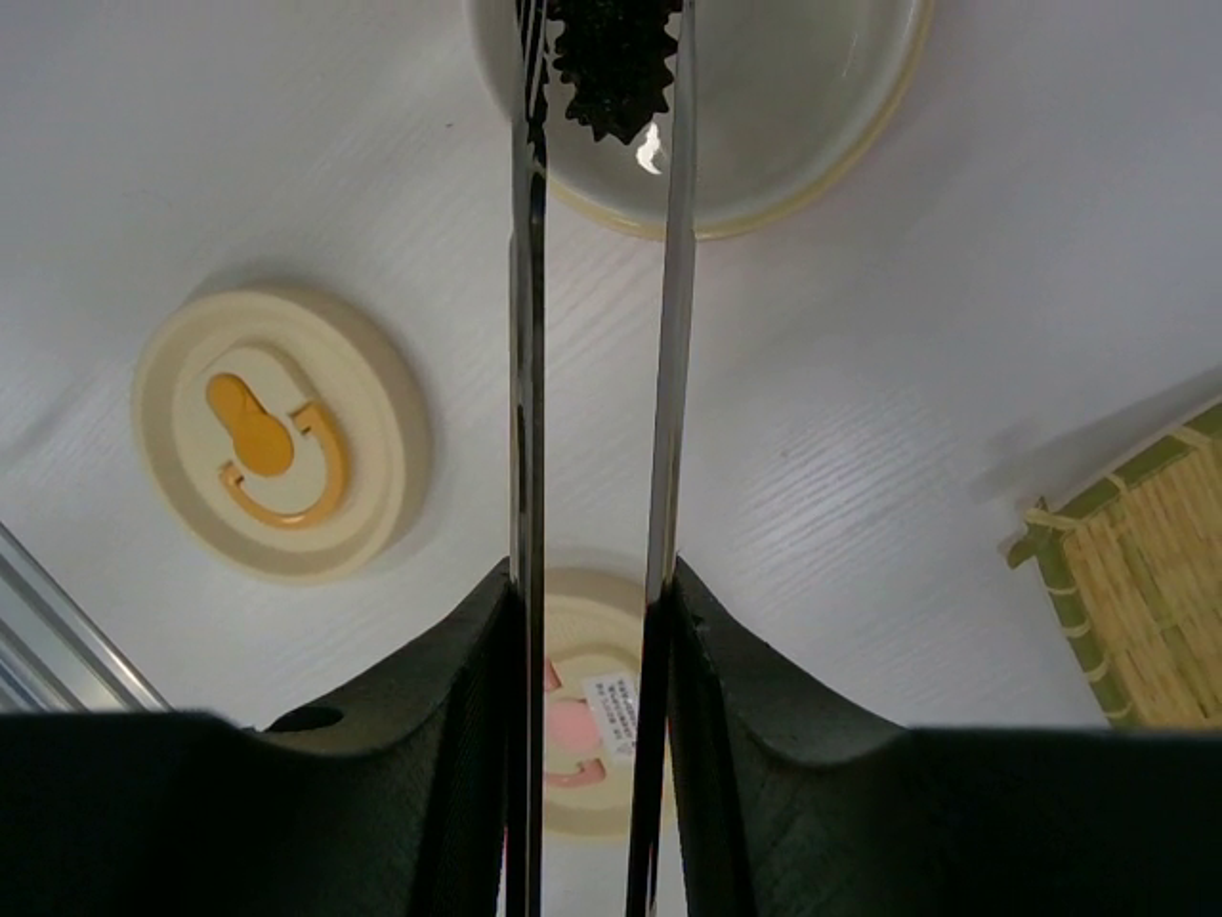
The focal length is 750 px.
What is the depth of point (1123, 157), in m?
0.210
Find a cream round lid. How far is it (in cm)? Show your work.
Pixel: (281, 421)
Edge pixels: (181, 310), (382, 547)
Size in pixels = √((382 − 181)² + (547 − 310)²) = 311 px
True size ≈ 11.2 cm
Distance = focal length × true size / size in pixels = 750 × 11.2 / 311 = 27.0 cm
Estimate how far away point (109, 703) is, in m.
0.360
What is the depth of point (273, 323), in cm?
26.4
